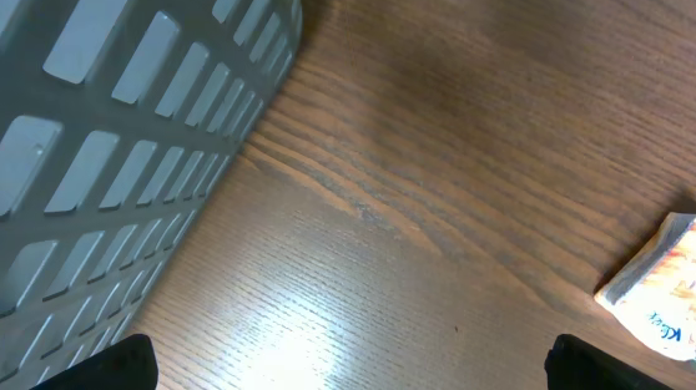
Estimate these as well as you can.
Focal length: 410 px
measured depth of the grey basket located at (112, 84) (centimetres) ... 11.5
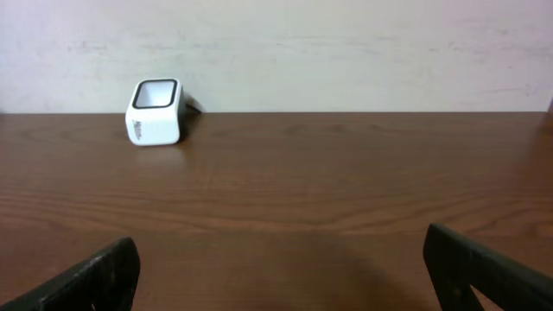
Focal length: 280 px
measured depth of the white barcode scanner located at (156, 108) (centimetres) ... 47.4
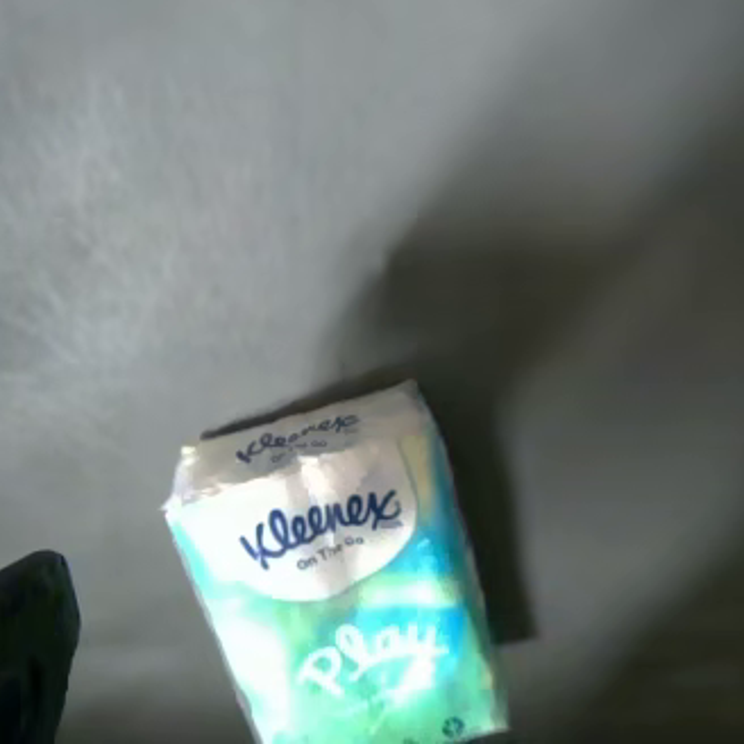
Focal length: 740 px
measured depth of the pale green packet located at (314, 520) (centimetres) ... 13.1
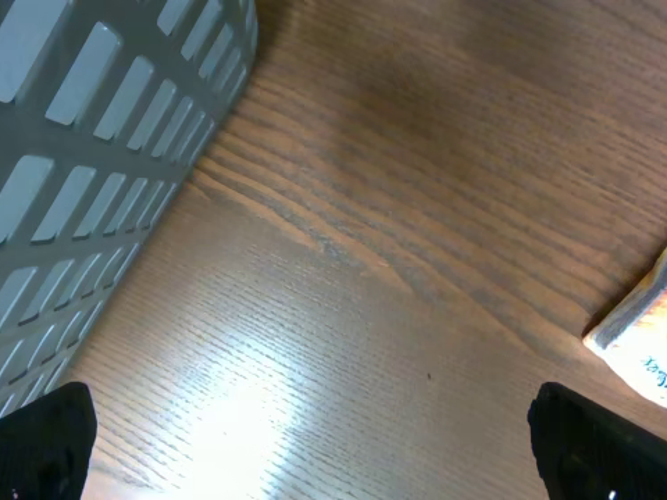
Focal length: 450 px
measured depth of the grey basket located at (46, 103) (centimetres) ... 11.4
